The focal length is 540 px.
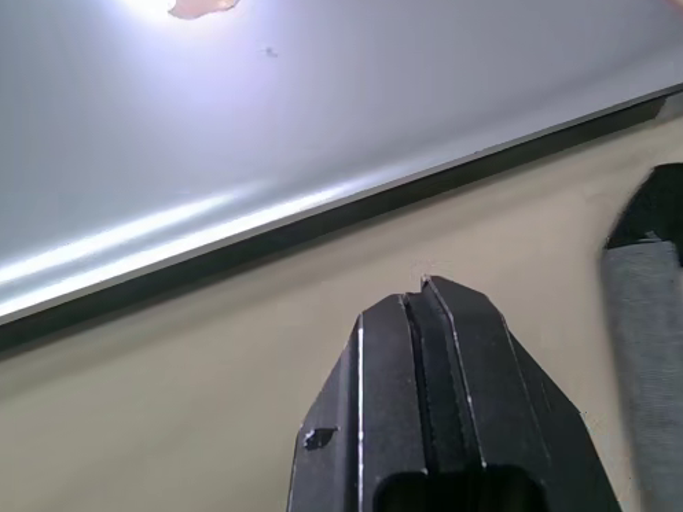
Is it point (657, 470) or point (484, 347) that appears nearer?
point (484, 347)

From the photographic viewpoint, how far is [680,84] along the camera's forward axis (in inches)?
6.92

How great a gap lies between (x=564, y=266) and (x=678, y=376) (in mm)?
40

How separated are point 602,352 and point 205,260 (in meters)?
0.108

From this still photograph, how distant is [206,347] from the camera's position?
14.0cm

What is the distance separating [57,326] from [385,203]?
0.095 meters

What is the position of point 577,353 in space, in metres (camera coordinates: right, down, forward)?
(0.061, 0.025, 0.137)

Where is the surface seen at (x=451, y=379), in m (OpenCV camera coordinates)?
(0.014, 0.015, 0.067)

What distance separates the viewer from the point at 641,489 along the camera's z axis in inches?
4.69

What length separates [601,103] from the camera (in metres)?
0.169

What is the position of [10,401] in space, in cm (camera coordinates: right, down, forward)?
(-8.1, 3.6, 13.5)

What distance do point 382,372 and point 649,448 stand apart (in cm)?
9.0

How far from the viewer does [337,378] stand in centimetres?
7.1

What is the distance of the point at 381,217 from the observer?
161 millimetres

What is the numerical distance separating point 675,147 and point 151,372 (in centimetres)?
17.5

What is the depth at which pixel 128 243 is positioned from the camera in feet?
0.491

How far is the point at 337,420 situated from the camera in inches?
2.53

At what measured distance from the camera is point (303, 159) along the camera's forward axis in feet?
0.531

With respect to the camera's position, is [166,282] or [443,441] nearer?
[443,441]

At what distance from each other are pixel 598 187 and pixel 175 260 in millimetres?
127

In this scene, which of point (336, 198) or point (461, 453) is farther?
point (336, 198)
